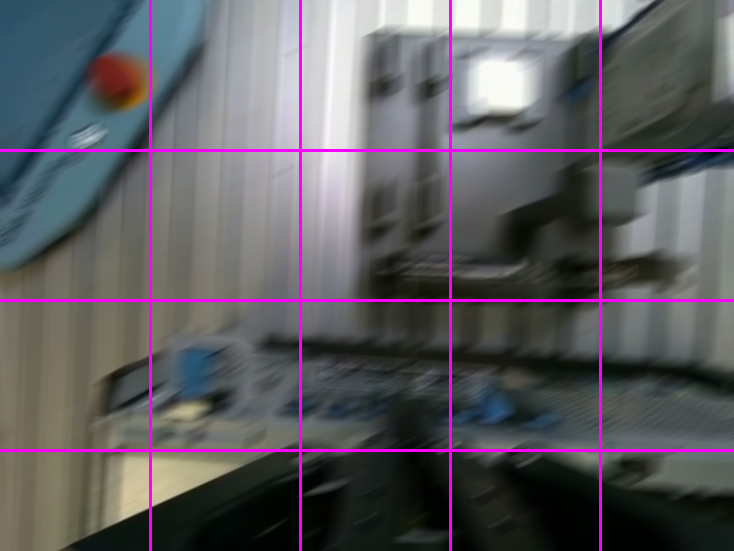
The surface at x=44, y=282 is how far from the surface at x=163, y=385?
Approximately 0.219m.
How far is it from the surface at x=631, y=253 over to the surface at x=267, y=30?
Approximately 0.354m.
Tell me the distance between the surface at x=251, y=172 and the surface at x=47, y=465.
Approximately 0.293m.
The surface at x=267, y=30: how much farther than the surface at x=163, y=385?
Approximately 0.143m.
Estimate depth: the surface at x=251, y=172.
Approximately 0.367m.
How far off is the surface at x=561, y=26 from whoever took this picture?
Approximately 0.371m.
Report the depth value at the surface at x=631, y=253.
Approximately 0.376m.
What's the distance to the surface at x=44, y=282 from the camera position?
Approximately 0.365m.
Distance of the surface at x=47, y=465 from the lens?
Approximately 0.367m.
